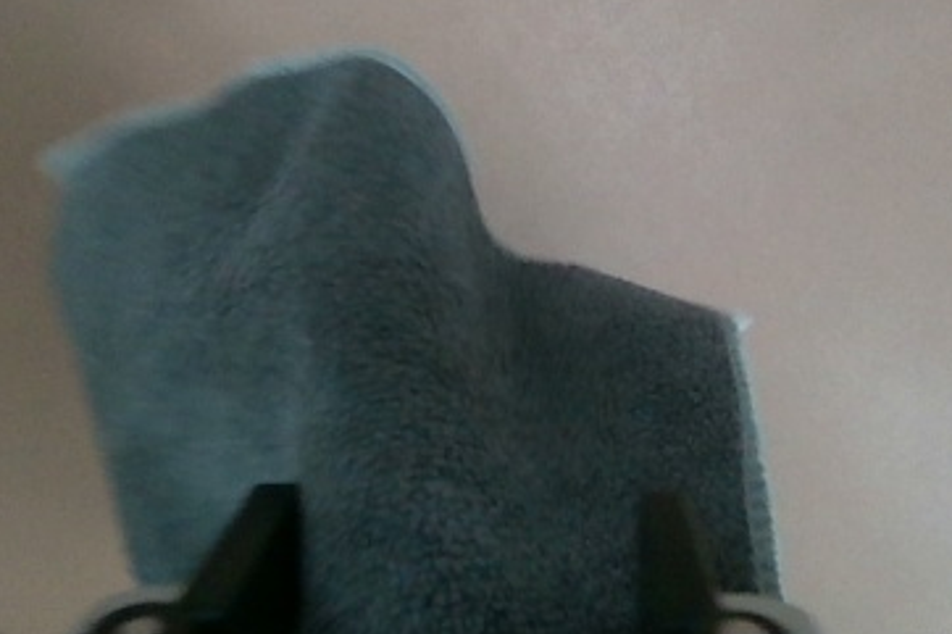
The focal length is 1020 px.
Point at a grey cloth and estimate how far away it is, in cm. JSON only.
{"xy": [295, 306], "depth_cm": 16.5}
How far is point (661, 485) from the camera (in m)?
0.157
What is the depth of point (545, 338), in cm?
17.7
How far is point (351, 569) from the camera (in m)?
0.139
